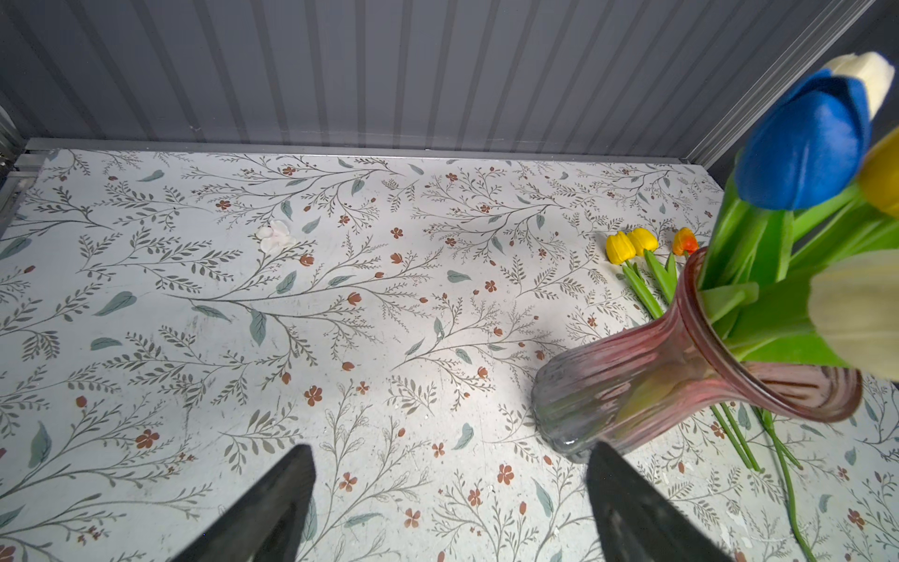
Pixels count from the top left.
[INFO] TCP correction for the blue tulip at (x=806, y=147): 12 cm right, 8 cm up.
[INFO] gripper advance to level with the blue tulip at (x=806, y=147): 5 cm.
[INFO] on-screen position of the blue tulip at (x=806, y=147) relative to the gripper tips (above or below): Above.
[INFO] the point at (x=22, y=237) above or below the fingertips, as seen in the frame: Above.
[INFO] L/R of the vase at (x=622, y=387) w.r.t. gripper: Right.
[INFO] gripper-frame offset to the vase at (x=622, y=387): 13 cm right, 8 cm down, 11 cm forward.
